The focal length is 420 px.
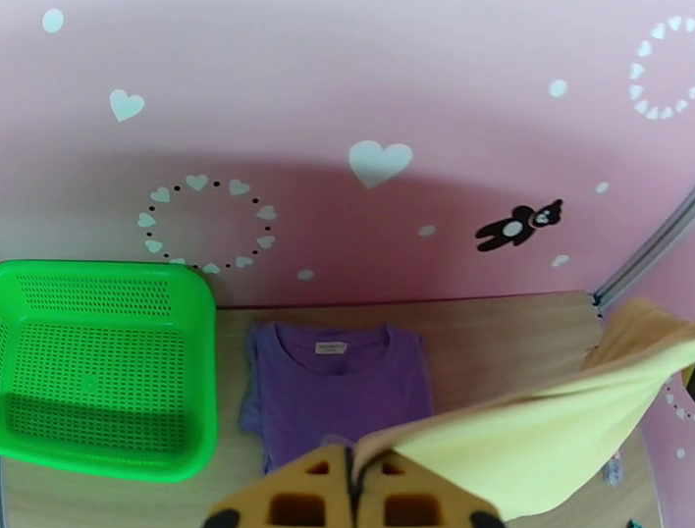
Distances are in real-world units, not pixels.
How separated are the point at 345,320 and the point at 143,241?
313 mm

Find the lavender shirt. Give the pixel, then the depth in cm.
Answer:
[340, 383], 53.0 cm

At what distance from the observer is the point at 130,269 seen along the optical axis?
0.469 meters

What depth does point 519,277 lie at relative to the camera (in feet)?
2.243

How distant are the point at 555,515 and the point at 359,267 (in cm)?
50.8

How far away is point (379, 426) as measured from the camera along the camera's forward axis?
498 millimetres

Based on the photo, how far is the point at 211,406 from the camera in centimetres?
40.4

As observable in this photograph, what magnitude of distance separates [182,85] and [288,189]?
166 millimetres

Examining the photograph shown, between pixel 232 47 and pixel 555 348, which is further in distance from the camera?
pixel 555 348

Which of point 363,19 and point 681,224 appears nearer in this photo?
point 363,19

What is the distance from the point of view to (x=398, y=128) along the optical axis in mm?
393

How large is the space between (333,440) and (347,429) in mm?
23

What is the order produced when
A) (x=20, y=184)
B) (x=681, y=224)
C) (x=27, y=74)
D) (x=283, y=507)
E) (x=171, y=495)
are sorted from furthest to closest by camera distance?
(x=681, y=224)
(x=171, y=495)
(x=20, y=184)
(x=27, y=74)
(x=283, y=507)

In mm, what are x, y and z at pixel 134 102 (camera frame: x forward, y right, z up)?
(308, -189, 142)

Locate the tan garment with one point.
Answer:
(531,433)

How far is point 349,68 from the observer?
33.0 cm

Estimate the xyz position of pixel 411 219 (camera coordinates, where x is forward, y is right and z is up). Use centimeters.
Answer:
(50.9, 8.0, 5.5)

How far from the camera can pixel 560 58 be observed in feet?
1.107

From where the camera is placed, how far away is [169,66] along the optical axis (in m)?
0.290
